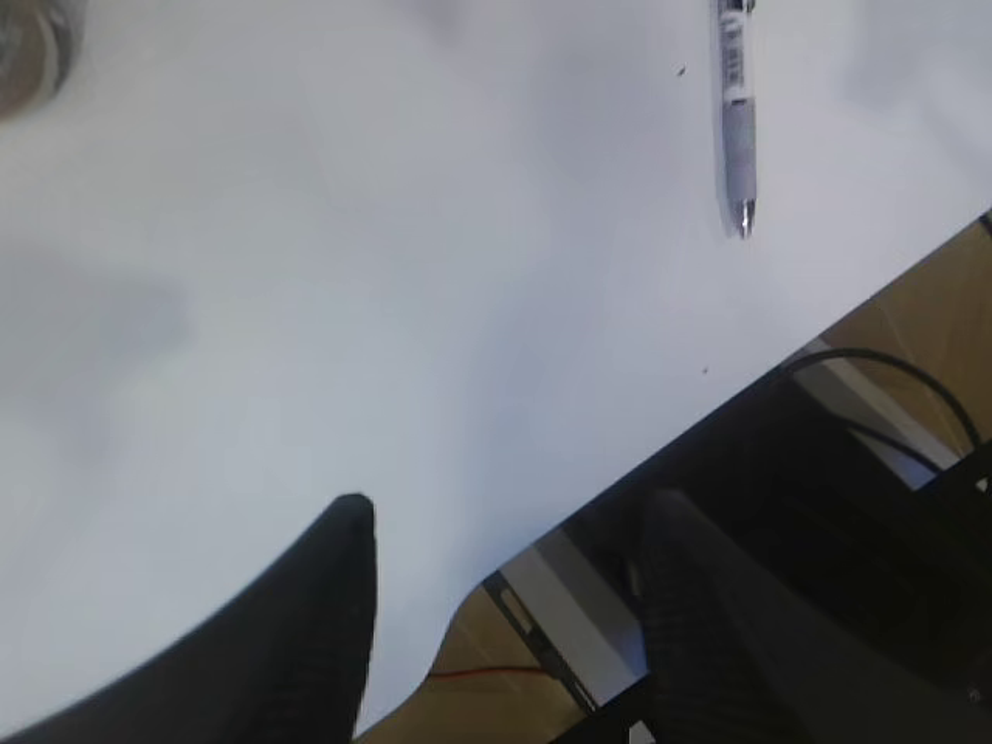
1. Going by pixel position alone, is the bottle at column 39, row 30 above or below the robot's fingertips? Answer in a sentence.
The bottle at column 39, row 30 appears above the robot's fingertips in the picture.
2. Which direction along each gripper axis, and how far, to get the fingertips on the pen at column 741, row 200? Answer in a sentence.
Go 94 mm right, 17 mm up and 208 mm forward.
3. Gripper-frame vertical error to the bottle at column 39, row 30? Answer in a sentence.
The up/down move of the end effector in its own frame that lines it up with the bottle at column 39, row 30 is 79 mm up.
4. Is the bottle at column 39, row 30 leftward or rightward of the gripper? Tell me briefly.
Hmm, left.
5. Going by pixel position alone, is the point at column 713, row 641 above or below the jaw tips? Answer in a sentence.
The point at column 713, row 641 appears below the jaw tips in the photo.
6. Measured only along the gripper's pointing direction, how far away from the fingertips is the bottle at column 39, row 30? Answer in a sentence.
That'd be 148 mm.
